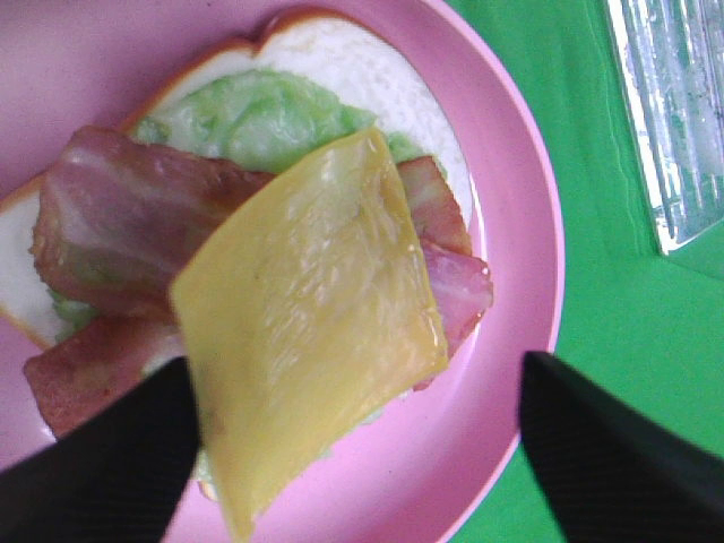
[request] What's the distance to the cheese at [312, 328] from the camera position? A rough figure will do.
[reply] 0.14 m
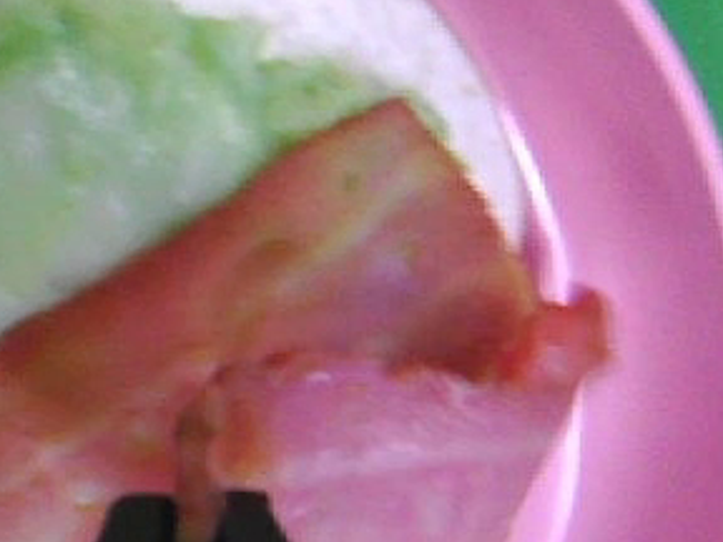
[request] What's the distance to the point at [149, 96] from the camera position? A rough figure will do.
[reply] 0.16 m
